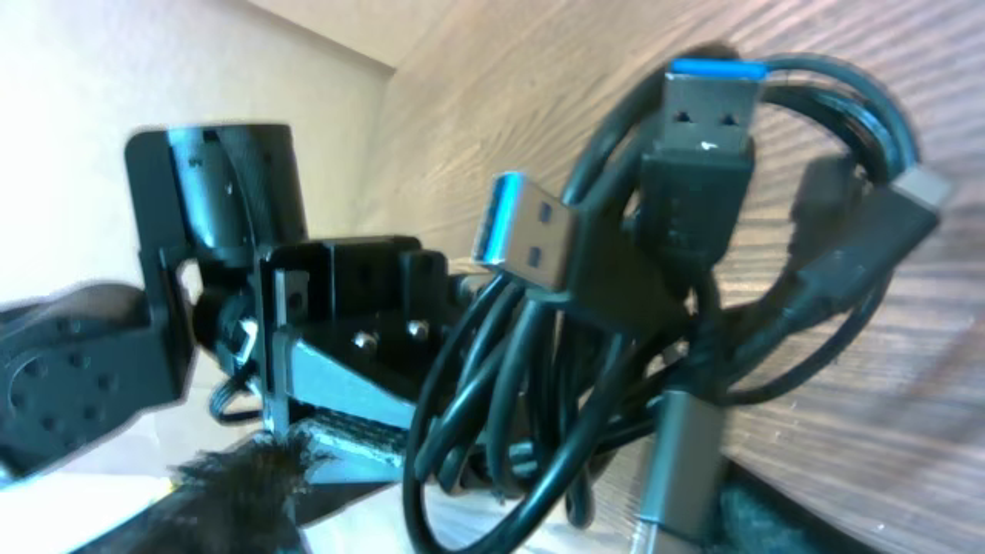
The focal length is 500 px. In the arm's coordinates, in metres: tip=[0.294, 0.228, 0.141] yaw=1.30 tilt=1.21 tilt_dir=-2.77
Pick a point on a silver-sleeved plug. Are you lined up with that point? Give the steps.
Silver-sleeved plug: at (677, 460)
Spot straight below the gripper: (869, 474)
Error right in the image ≈ 0.031 m (measured in the arm's xy plane; from this camera angle, the point appears left of the landing spot)
Error up in the image ≈ -0.002 m
Image right, in the arm's axes = (cos(yaw), sin(yaw)) = (cos(1.30), sin(1.30)) = (0.267, 0.964)
Image up, in the arm's axes = (-sin(yaw), cos(yaw)) = (-0.964, 0.267)
Move = error right · image right + error up · image up = 0.031 · (0.267, 0.964) + (-0.002) · (-0.964, 0.267) = (0.010, 0.029) m
Goal = tip + move = (0.294, 0.228) + (0.010, 0.029) = (0.304, 0.257) m
Distance to move = √(0.010² + 0.029²) = 0.031 m
Lined up (within 0.02 m)? 0.031 ≥ 0.02, so no
